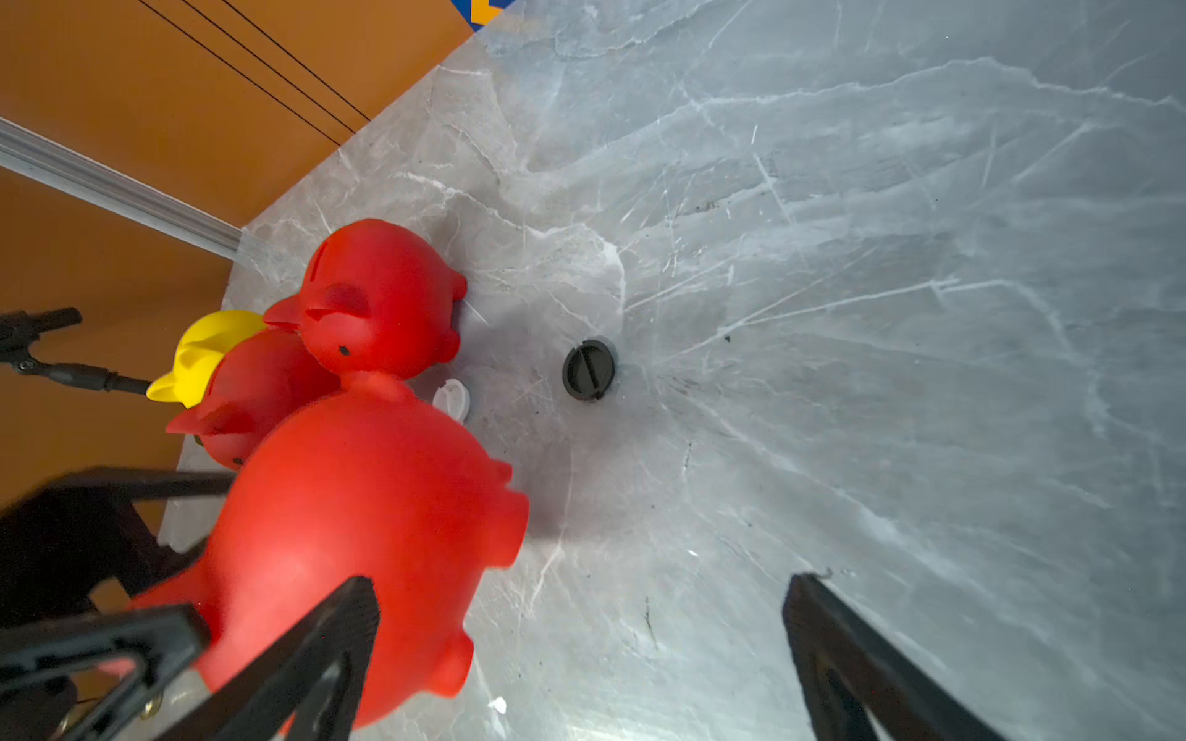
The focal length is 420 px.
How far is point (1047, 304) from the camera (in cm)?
15.9
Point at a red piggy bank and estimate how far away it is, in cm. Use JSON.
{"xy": [368, 312], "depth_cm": 27.0}
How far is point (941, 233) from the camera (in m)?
0.18
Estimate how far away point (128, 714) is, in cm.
11.6
